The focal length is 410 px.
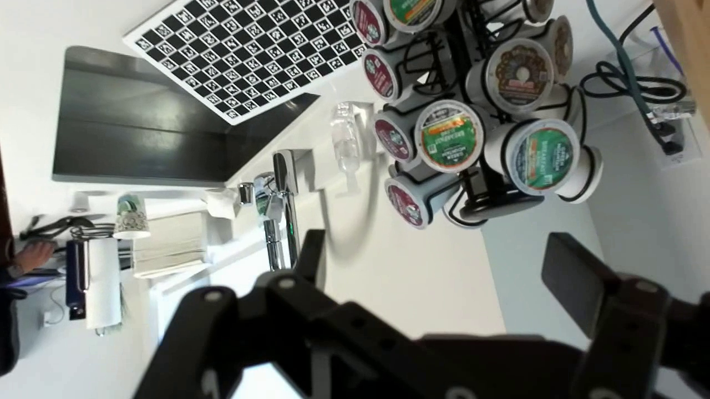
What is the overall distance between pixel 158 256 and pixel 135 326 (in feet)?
4.59

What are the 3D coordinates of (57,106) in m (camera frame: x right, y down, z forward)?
(-0.482, -0.152, 0.655)

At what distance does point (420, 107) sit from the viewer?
32.3cm

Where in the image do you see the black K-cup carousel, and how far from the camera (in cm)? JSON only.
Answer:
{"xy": [493, 206], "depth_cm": 31.2}

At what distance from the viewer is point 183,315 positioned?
9.9 centimetres

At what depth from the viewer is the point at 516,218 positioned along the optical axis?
71.3 centimetres

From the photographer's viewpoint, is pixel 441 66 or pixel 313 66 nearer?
pixel 441 66

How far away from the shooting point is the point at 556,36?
30.0cm

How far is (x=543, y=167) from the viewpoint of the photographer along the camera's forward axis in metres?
0.26

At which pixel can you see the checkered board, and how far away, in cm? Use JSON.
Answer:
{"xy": [249, 55], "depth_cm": 55.1}

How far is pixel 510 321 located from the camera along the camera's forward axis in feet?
2.07

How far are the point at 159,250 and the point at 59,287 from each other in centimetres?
130.5

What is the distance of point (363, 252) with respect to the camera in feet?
2.85

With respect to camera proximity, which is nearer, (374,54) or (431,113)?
(431,113)

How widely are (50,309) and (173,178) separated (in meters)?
1.72

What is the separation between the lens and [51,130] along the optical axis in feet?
2.36

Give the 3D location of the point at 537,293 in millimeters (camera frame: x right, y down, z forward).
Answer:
(304, 157, 689)

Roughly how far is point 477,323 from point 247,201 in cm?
74.5

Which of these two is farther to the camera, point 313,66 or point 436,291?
point 436,291
